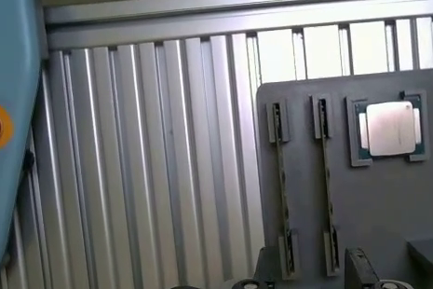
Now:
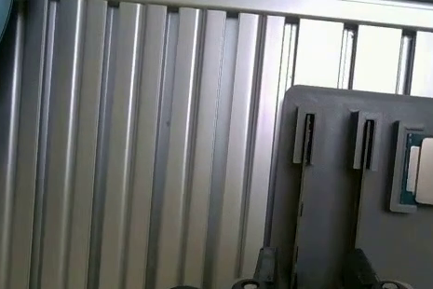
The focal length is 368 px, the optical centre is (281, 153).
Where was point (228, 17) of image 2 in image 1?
[202, 41]
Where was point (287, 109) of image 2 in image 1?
[259, 103]
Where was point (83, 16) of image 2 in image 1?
[91, 62]
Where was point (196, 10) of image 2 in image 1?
[177, 41]
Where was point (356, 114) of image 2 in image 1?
[311, 97]
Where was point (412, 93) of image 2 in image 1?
[355, 72]
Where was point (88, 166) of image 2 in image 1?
[116, 176]
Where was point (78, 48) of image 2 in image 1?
[92, 87]
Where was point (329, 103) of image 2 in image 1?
[290, 92]
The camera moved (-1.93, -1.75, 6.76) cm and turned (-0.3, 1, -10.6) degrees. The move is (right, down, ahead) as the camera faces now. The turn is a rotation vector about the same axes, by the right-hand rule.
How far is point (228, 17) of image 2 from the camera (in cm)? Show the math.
Same point in image 1: (202, 41)
Lens distortion: small
Without the rotation = (202, 41) rotated by (0.3, -1, 10.6) degrees = (217, 25)
Shift in x = 217 - 228 = -11 px
Pixels from centre = 217 - 281 = -64 px
Depth = (focal length * move right - pixels from centre * move ahead) / shift = (368 * (-1.93) - (-64) * 6.76) / (-11) = (-710.24 - (-432.64)) / (-11) = -277.6 / (-11) = 25.2 cm
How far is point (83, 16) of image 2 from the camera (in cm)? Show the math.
Same point in image 1: (91, 62)
Lens distortion: small
Without the rotation = (91, 62) rotated by (0.3, -1, 10.6) degrees = (103, 25)
Shift in x = 103 - 83 = 20 px
Pixels from centre = 103 - 281 = -178 px
Depth = (focal length * move right - pixels from centre * move ahead) / shift = (368 * (-1.93) - (-178) * 6.76) / 20 = (-710.24 - (-1203.28)) / 20 = 493.04 / 20 = 24.7 cm
